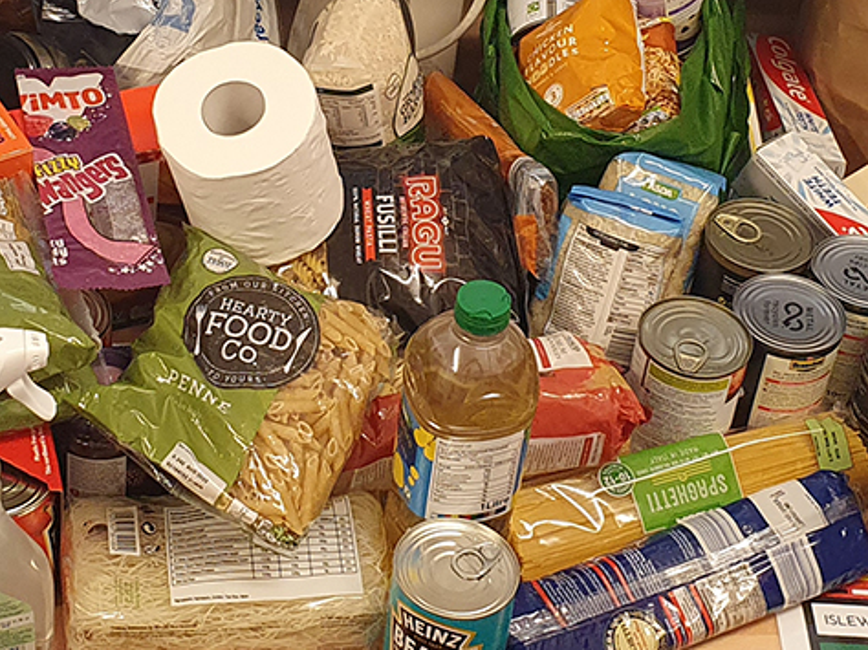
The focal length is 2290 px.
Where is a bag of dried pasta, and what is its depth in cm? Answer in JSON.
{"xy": [244, 390], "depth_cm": 150.5}
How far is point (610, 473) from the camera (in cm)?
157.3
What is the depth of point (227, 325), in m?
1.536
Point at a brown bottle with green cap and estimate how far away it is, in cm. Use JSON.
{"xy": [467, 411], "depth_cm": 146.2}
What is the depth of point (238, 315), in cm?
154.0
